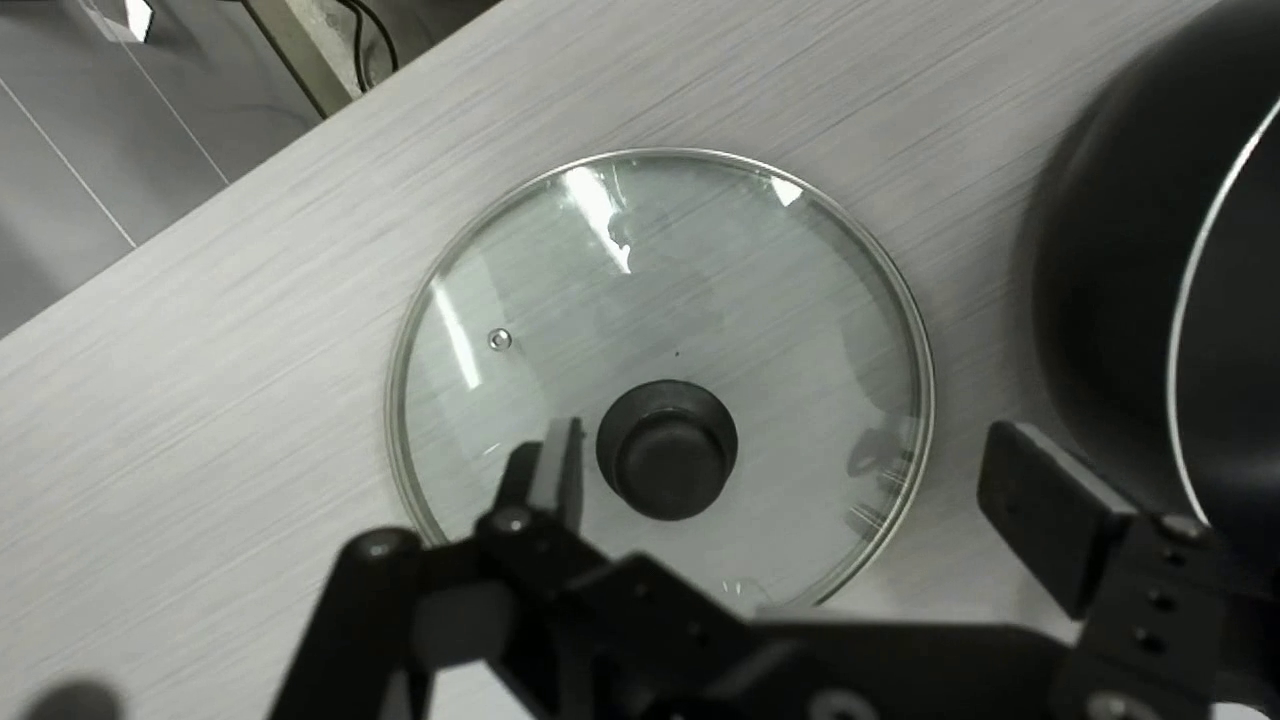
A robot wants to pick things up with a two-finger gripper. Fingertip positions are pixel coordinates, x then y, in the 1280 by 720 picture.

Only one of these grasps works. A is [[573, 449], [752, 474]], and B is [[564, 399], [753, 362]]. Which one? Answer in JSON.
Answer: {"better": "A", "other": "slips"}

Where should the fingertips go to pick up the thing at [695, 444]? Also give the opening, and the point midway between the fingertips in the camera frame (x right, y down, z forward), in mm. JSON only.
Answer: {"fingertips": [[574, 453], [760, 428]], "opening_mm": 80, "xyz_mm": [10, 33, 311]}

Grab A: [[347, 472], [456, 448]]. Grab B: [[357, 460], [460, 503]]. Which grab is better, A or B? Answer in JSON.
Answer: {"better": "A", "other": "slips"}

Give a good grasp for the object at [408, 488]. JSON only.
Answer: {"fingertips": [[379, 485], [437, 472]]}

